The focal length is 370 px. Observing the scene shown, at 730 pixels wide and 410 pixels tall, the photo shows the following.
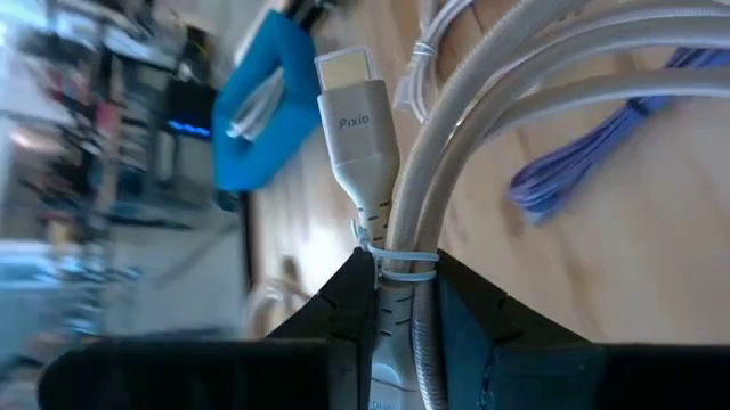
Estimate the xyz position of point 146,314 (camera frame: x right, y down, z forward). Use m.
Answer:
(-2.285, 1.105, 3.785)

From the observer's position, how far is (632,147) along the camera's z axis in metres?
0.232

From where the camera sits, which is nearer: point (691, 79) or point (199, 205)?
point (691, 79)

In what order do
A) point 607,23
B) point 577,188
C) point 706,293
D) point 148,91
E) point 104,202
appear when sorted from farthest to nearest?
point 148,91, point 104,202, point 577,188, point 706,293, point 607,23

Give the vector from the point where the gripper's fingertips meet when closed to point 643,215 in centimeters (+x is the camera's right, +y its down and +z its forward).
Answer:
(16.0, -1.4, 11.5)

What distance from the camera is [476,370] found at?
7.1 centimetres

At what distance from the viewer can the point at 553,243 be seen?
0.864ft

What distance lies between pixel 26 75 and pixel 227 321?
2.819 m

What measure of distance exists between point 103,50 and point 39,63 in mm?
524

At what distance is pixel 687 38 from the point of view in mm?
83

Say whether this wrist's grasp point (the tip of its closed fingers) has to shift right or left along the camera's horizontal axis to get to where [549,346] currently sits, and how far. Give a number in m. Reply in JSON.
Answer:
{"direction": "right", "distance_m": 0.018}

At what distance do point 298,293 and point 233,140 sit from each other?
1.127 feet

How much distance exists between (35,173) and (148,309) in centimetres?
161.7

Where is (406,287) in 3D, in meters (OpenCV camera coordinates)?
(0.009, 0.019, 0.086)

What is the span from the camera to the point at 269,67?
645mm

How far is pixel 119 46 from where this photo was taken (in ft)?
12.046

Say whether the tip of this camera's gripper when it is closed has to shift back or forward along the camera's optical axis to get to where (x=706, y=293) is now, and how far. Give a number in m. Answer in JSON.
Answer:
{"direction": "forward", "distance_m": 0.089}

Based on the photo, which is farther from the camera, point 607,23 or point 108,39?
point 108,39

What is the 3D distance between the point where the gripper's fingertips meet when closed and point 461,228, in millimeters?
229

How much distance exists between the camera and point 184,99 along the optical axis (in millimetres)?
3466

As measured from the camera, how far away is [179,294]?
3.763 meters

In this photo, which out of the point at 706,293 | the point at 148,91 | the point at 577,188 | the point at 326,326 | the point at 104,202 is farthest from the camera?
the point at 148,91

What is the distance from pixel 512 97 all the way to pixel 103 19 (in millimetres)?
4817

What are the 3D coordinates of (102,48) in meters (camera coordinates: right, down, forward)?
(-2.598, -1.567, 3.571)

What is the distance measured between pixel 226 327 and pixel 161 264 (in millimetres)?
1588

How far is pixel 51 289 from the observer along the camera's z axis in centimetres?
342.2
